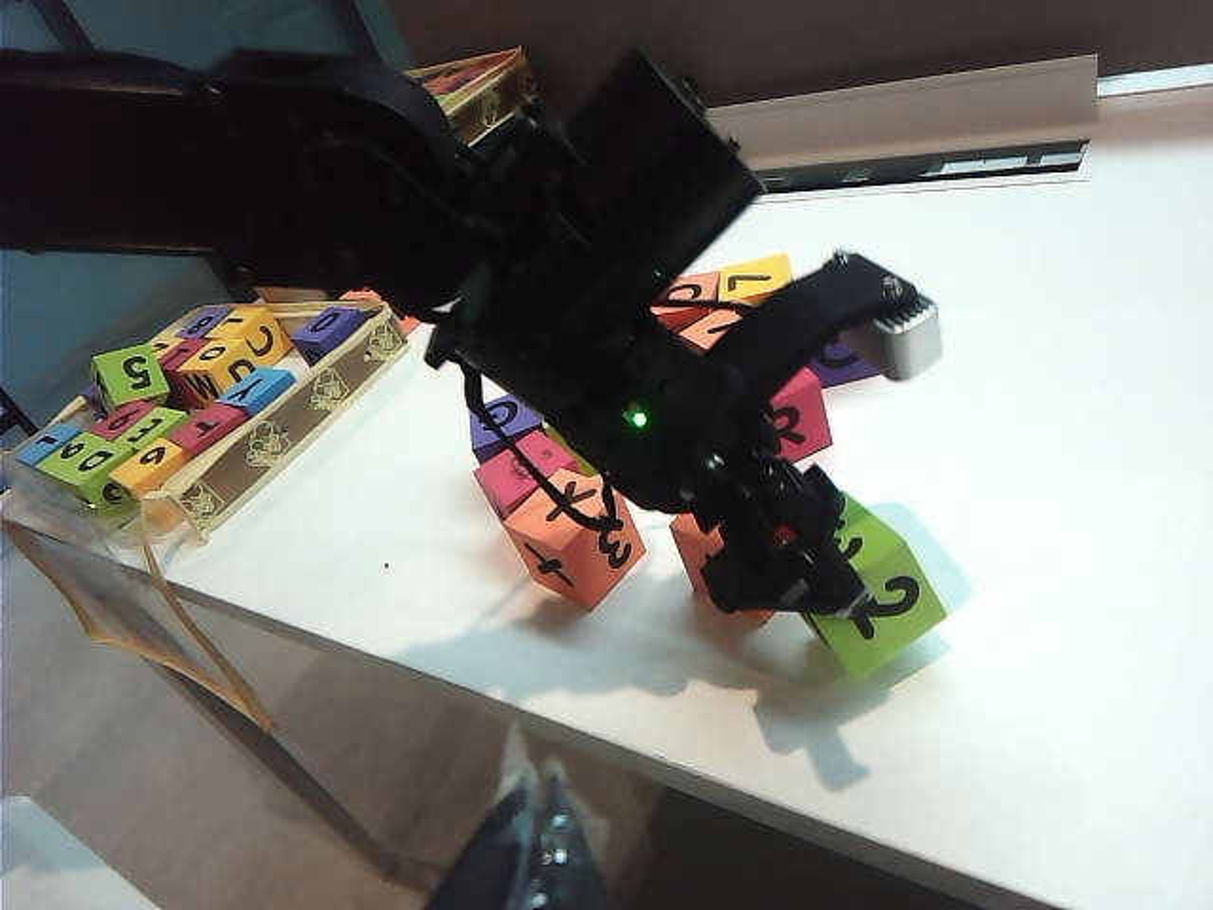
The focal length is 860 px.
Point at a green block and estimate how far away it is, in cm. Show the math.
Position in the image: (127, 374)
Edges: (123, 350), (135, 398)
Size in pixels = sqrt((135 - 123)**2 + (398 - 350)**2) = 49 px
True size ~ 4.8 cm
Distance = focal length * true size / size in pixels = 860 * 4.8 / 49 = 84.2 cm
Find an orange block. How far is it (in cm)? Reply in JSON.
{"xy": [575, 560], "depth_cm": 46.2}
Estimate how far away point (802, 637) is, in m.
0.423
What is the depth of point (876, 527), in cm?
36.5
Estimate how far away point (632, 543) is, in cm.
48.9
